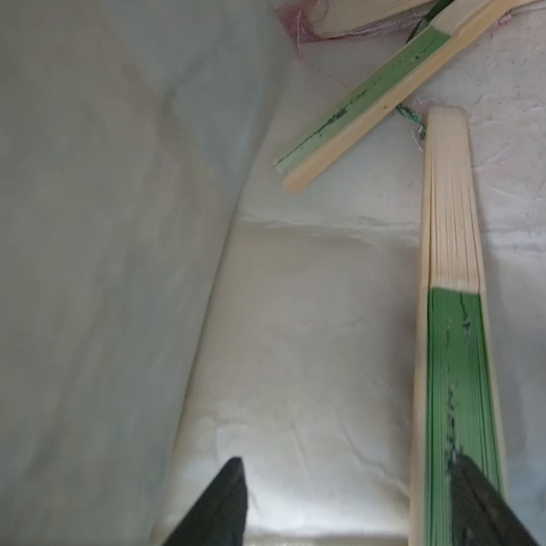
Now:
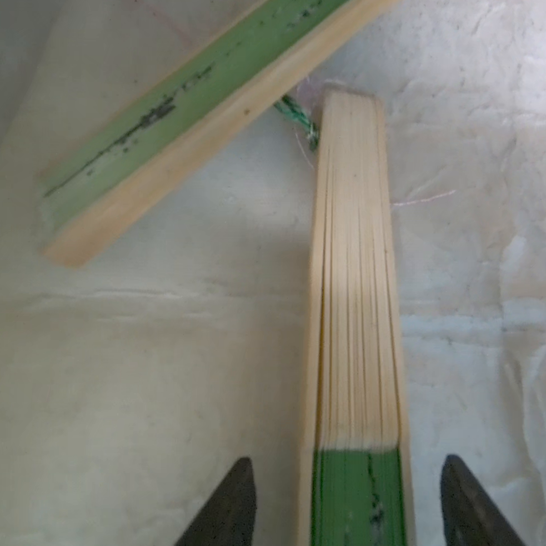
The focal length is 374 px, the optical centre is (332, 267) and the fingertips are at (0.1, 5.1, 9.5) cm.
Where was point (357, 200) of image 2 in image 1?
[450, 162]
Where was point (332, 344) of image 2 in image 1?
[437, 234]
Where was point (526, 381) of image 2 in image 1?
out of view
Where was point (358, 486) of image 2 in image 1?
[455, 307]
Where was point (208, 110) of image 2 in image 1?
[364, 109]
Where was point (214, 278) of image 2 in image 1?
[363, 216]
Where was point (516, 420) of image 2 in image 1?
out of view
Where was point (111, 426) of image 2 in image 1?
[312, 286]
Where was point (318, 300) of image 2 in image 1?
[426, 209]
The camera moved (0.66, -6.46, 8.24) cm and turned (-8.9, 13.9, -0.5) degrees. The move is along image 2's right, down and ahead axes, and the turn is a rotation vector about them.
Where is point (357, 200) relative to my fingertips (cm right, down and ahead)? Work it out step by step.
Match in image 1: (450, 162)
Lens distortion: small, but non-square pixels can throw off triangulation
Depth by eye ≈ 11.4 cm
Right of the camera ≈ 0.7 cm
Down from the camera ≈ -1.9 cm
From the fingertips = (right, down, depth) − fingertips = (0.7, -1.9, 11.4) − (0.1, 5.1, 9.5) = (0.6, -7.0, 1.9) cm
If I closed now, would that point be between the fingertips? no
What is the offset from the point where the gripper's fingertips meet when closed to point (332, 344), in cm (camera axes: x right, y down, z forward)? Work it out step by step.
Match in image 1: (437, 234)
Lens distortion: small
Without the rotation = (437, 234) rotated by (8.9, -13.9, 0.5) degrees = (345, 177)
Parallax in y = 177 − 344 = -167 px
Pixels from centre = 177 − 267 = -90 px
Depth = (focal length × move down − pixels from centre × move ahead) / parallax = (374 × (-6.46) − (-90) × 8.24) / (-167) = (-2416.04 − (-741.6)) / (-167) = -1674.44 / (-167) = 10.0 cm
Right of the camera ≈ 0.0 cm
Down from the camera ≈ 1.9 cm
From the fingertips = (right, down, depth) − fingertips = (0.0, 1.9, 10.0) − (0.1, 5.1, 9.5) = (-0.1, -3.2, 0.5) cm
If I closed now, would that point be between the fingertips? no
